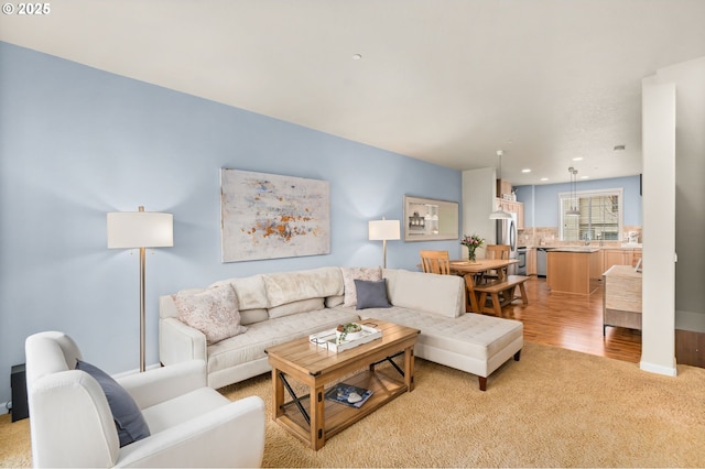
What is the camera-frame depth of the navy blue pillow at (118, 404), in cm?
131.2
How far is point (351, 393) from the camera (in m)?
2.46
